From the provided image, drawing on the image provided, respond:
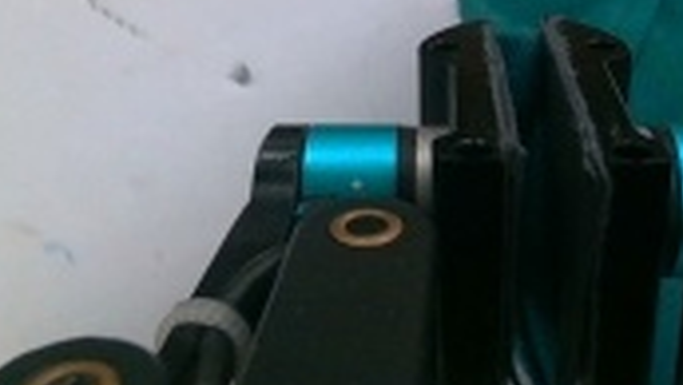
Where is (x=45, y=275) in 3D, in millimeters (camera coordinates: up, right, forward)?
(-16, -59, 186)

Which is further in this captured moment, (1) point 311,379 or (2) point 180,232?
(2) point 180,232

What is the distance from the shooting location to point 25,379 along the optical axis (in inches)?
2.52

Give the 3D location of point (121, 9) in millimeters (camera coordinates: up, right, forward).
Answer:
(47, -55, 222)

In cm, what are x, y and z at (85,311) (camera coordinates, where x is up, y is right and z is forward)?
(-2.3, -5.0, 18.3)

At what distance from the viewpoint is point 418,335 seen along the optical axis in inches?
2.45

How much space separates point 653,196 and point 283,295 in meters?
0.036

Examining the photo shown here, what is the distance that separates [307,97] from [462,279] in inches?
5.18

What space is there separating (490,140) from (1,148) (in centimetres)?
14.7

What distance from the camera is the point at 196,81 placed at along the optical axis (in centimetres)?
21.3

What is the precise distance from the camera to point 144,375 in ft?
0.211

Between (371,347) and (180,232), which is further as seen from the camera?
(180,232)

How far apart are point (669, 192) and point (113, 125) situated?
0.152m

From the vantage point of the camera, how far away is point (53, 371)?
6.5cm

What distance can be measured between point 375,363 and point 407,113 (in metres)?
0.153

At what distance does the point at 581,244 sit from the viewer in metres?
0.084

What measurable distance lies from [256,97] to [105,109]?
0.035m

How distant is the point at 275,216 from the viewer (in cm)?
8.6

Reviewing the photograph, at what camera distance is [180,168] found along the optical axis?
0.200 m

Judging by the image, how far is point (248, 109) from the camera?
0.685 ft
